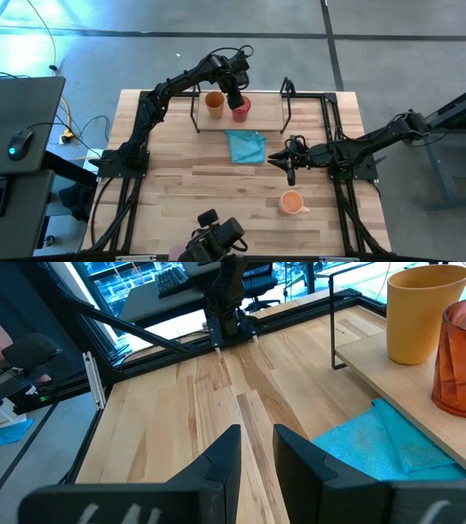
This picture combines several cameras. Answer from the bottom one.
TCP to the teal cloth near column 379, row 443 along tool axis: 17.3 cm
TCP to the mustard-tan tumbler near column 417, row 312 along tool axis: 23.1 cm
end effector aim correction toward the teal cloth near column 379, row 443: Right by 17.6 cm and down by 11.5 cm
